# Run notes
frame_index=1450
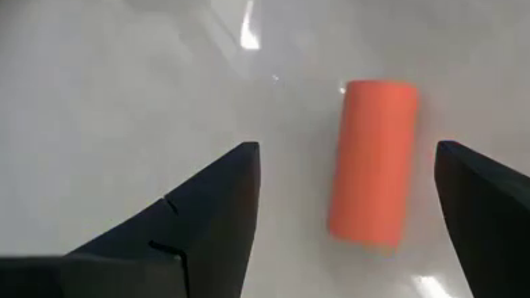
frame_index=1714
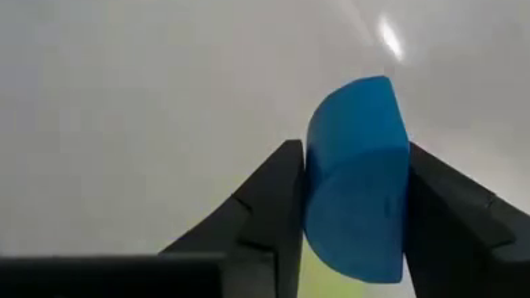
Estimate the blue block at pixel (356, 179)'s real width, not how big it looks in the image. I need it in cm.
2.1 cm
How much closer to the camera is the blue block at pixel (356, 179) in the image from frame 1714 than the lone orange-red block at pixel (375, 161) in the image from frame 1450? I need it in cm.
8.0 cm
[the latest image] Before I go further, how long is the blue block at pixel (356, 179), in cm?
4.6 cm
